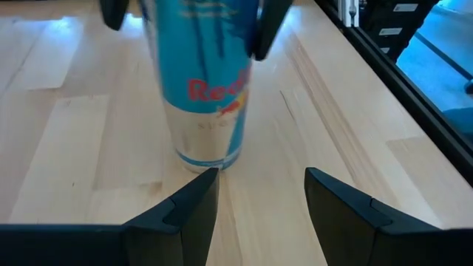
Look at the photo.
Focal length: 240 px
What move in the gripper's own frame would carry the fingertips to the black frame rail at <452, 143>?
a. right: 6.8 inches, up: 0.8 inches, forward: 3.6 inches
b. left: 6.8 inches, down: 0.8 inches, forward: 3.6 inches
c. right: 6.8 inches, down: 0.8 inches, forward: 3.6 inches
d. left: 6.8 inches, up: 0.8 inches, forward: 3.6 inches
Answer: c
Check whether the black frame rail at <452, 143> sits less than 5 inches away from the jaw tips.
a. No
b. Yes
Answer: a
